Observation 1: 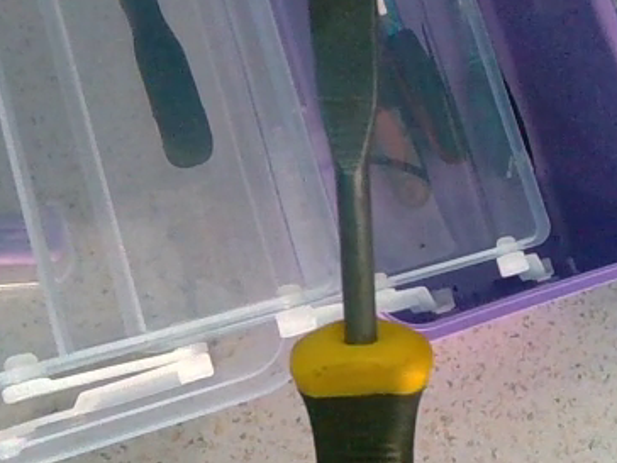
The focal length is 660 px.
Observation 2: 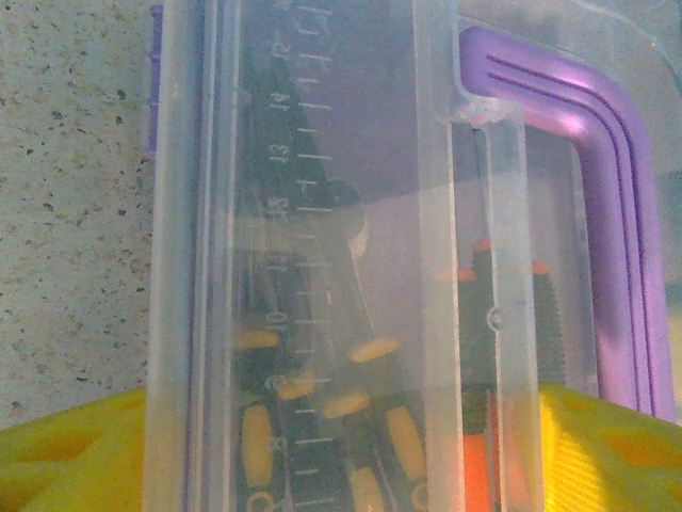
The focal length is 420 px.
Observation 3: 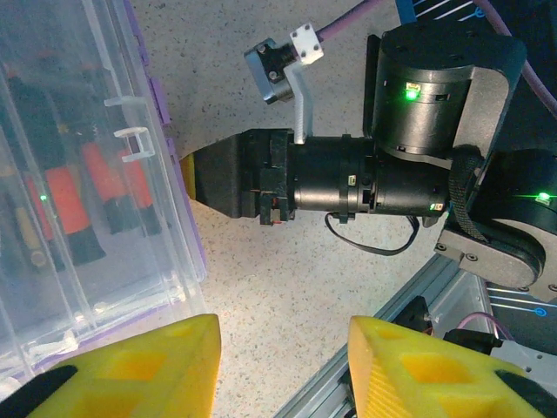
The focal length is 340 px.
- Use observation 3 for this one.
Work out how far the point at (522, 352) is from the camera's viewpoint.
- 369 mm.
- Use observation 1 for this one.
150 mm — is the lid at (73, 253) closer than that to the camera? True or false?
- False.
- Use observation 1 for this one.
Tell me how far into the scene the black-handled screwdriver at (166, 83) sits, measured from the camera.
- 192 mm.
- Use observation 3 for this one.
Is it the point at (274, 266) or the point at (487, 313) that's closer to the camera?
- The point at (274, 266).
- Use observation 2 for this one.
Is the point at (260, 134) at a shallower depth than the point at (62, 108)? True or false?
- True.
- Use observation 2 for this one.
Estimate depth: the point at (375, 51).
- 89 mm.
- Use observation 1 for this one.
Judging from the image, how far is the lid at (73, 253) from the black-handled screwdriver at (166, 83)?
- 98 mm.
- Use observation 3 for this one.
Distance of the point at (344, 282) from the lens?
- 436 mm.
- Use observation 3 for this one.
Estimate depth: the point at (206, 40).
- 330 mm.
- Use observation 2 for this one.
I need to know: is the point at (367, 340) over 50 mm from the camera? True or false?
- True.
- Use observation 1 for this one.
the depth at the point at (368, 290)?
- 79 mm.
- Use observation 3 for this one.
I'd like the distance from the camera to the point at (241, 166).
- 234 mm.
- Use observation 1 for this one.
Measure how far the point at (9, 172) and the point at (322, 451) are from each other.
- 221 mm.
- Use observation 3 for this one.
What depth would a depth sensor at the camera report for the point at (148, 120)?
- 176 mm.
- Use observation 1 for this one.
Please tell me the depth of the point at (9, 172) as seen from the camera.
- 261 mm.
